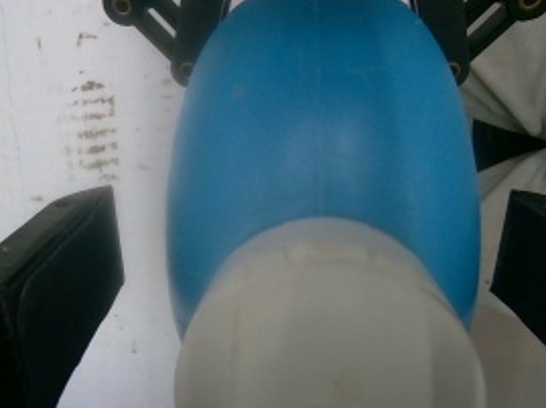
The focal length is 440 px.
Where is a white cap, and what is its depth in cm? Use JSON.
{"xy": [331, 346], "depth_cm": 4.0}
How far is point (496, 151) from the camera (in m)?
0.533
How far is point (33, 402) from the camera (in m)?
0.079
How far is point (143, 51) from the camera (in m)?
0.307
